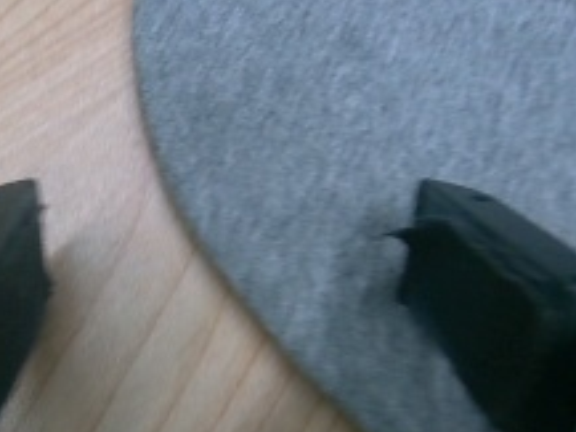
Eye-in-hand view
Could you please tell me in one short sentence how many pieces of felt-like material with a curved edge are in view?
There is one piece in view.
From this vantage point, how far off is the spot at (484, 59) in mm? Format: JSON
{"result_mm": 119}
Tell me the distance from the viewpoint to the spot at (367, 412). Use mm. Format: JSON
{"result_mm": 99}
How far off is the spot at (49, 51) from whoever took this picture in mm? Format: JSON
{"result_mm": 118}
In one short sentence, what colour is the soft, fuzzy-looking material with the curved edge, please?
It is grey.
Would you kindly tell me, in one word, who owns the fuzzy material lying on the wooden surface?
Unknown
